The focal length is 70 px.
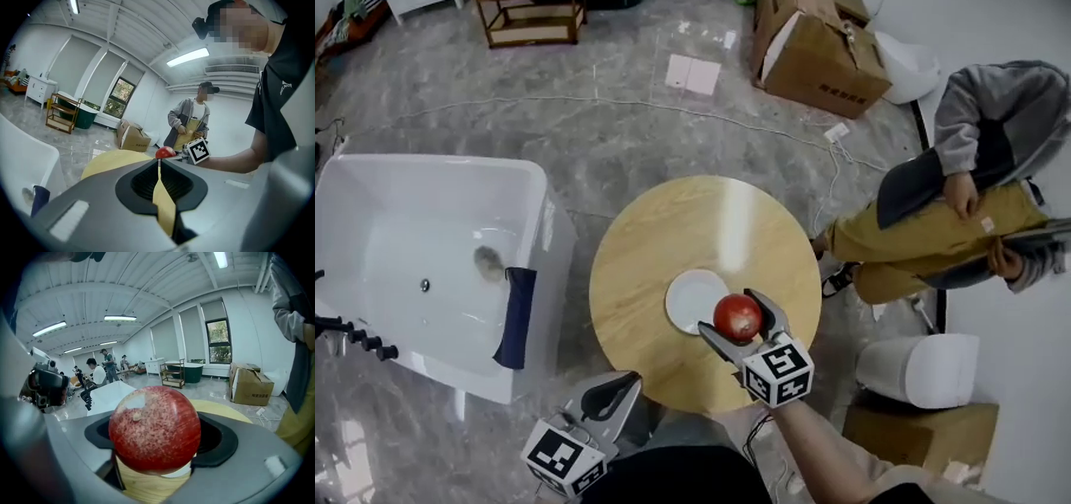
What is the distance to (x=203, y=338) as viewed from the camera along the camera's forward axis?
6.940ft

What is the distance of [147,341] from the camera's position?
12.850ft

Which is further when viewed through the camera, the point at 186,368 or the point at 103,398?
the point at 186,368

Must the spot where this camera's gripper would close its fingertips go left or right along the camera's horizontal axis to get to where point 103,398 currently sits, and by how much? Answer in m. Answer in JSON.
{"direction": "left", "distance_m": 0.877}

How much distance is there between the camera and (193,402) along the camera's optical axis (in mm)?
376

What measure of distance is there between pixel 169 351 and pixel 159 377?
1.276 metres

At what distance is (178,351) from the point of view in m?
2.842

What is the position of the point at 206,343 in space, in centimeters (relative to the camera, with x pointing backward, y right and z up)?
(-211.8, 164.6, 107.2)

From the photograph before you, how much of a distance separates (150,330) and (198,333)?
246.9 cm

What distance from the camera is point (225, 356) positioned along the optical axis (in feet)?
6.139

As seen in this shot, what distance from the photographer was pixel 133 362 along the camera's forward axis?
5594 mm

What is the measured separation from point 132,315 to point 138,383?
2.950 m

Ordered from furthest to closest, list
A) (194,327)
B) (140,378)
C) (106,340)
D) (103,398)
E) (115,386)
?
1. (106,340)
2. (140,378)
3. (194,327)
4. (115,386)
5. (103,398)

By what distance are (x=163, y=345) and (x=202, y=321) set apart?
6.365 ft

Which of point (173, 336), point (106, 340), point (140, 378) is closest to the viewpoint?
point (173, 336)

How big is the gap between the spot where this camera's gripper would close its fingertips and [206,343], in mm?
2834

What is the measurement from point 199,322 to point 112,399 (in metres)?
3.236

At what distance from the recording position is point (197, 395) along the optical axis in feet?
5.030

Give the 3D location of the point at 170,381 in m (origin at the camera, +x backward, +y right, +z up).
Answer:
(-2.263, 0.403, -0.202)

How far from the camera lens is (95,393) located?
4.115 feet

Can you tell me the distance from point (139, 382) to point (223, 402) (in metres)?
2.988

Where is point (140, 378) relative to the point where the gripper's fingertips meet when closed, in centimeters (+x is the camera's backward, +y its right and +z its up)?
(-359.8, -85.7, -12.9)

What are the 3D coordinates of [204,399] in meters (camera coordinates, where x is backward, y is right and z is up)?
(-1.330, 0.962, -0.508)

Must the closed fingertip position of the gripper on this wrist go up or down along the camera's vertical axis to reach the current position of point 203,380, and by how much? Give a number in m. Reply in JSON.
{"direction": "down", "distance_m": 0.124}

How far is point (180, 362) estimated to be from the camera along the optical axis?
1.877 meters

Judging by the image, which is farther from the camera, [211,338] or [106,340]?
[106,340]

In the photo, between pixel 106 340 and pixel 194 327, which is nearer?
pixel 194 327
